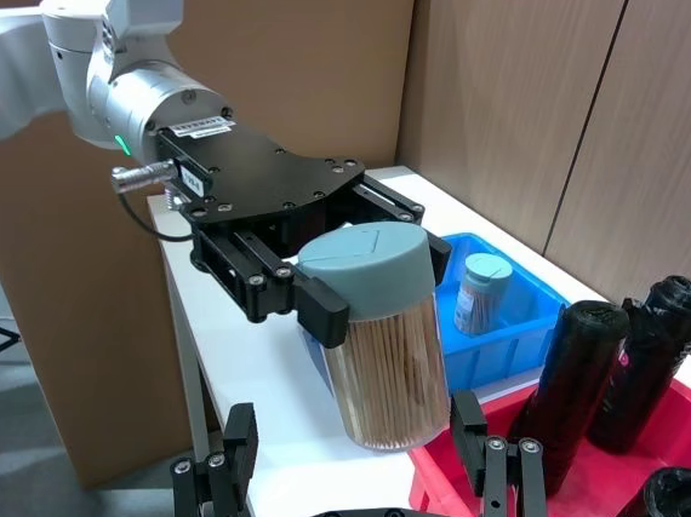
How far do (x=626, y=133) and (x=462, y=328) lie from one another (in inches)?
11.66

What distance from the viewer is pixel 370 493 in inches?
14.33

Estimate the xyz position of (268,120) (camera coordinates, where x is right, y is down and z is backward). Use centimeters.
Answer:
(-13.0, -23.3, -80.4)

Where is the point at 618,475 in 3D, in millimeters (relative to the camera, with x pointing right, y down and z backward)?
(222, 177, -385)

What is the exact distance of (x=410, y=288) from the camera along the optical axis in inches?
6.53

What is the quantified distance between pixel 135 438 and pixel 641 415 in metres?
0.954

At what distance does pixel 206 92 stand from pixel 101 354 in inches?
29.84

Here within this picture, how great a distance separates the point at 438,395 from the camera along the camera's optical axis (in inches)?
7.31

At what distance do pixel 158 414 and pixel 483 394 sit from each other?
778 millimetres

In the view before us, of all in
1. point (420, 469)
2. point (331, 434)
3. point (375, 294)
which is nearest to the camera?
point (375, 294)

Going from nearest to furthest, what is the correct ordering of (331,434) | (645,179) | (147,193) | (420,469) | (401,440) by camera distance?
(401,440)
(420,469)
(331,434)
(645,179)
(147,193)

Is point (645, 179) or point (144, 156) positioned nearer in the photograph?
point (144, 156)

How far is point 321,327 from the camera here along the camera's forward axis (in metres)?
0.159

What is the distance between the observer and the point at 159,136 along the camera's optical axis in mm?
234

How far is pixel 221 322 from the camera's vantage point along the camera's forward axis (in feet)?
1.698

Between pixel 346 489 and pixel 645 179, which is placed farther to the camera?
pixel 645 179

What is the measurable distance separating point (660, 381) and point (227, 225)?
1.156 ft

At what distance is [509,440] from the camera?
14.51 inches

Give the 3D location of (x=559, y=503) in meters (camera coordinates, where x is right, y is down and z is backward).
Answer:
(0.164, 0.188, -0.362)

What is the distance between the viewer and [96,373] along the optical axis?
2.853ft

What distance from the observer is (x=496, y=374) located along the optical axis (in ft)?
1.509

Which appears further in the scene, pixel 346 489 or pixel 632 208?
pixel 632 208

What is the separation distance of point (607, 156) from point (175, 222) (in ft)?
1.962
